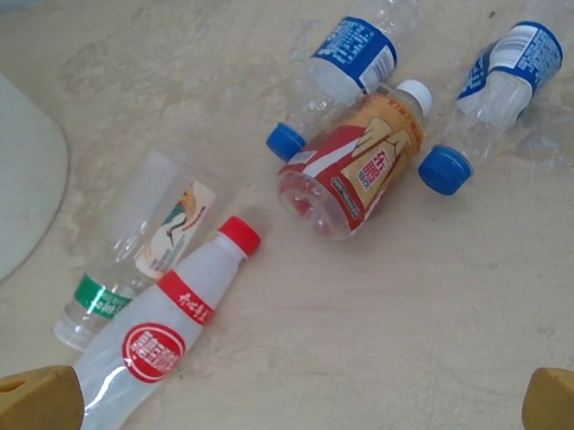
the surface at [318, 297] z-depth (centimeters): 31.3
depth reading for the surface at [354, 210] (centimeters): 27.8
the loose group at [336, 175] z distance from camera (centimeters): 27.0
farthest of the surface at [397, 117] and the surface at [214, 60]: surface at [214, 60]
